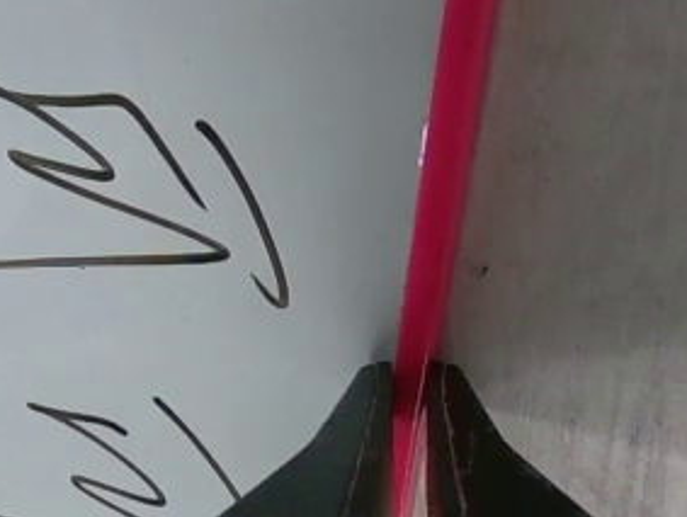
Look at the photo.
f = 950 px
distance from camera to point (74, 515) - 20.8cm
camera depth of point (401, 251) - 14.9cm
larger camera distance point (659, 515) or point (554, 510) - point (659, 515)
